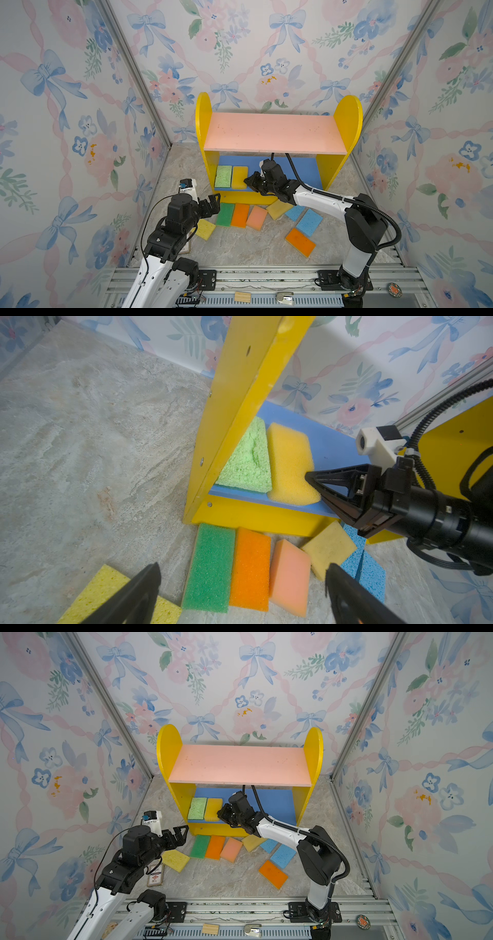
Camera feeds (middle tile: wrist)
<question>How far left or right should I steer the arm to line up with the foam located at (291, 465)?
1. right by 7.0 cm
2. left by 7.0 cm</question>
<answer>1. right by 7.0 cm</answer>
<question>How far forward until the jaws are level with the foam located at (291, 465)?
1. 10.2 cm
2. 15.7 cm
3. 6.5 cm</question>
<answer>2. 15.7 cm</answer>
